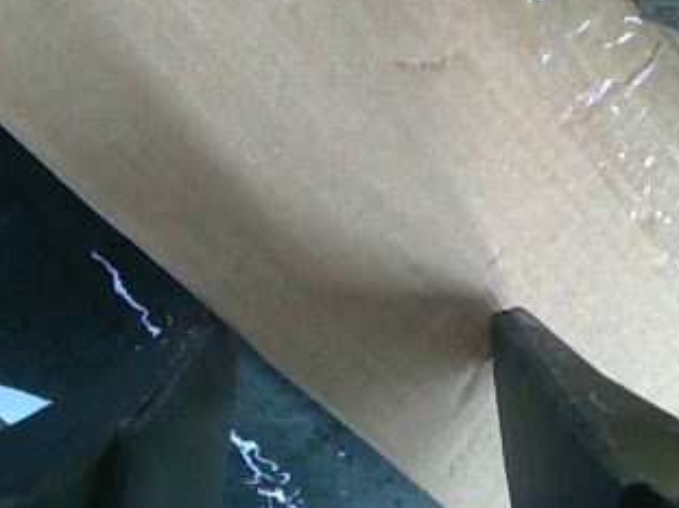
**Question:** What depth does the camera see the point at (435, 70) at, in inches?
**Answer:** Roughly 5.2 inches

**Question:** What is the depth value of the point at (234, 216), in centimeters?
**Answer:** Roughly 12.4 centimeters

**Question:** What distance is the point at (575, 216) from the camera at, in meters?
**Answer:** Roughly 0.151 meters

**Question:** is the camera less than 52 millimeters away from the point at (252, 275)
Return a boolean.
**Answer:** False

